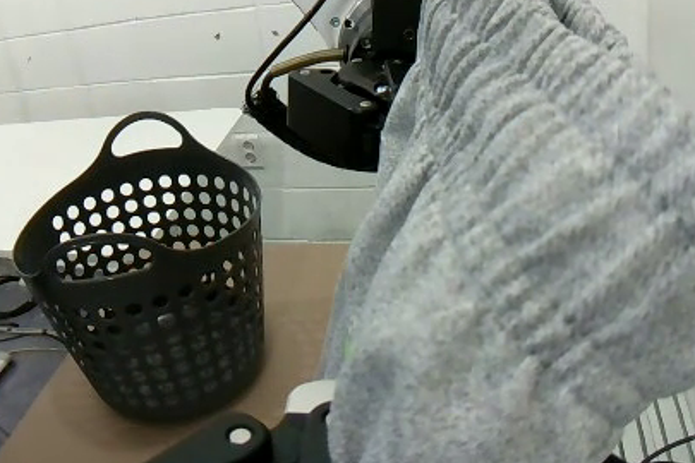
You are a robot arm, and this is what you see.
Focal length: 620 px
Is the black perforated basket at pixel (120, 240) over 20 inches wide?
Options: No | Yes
No
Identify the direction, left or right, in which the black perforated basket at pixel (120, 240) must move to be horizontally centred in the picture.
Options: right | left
right
